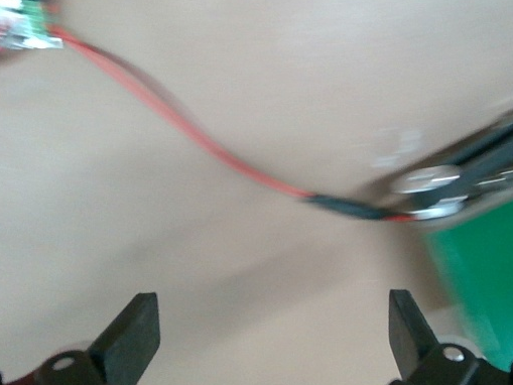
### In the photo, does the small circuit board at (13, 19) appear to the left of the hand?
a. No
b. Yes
b. Yes

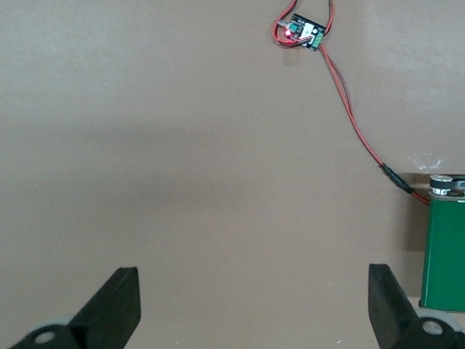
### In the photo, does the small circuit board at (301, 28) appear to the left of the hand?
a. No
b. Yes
a. No

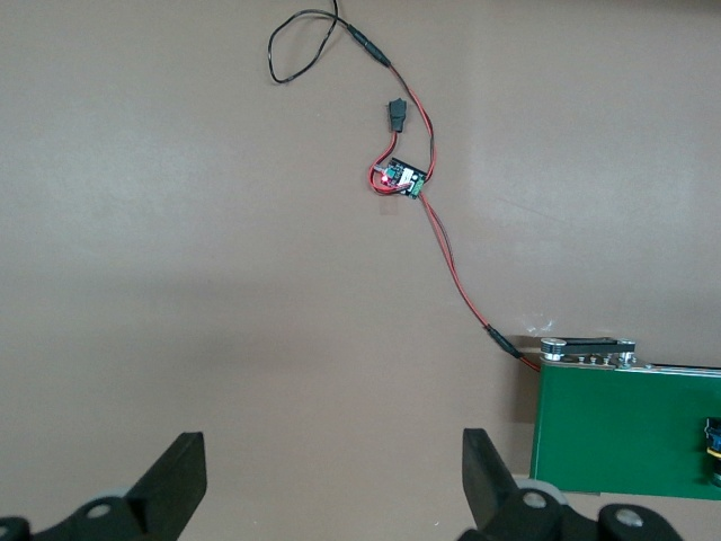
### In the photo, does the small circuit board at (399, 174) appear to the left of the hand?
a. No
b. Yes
a. No

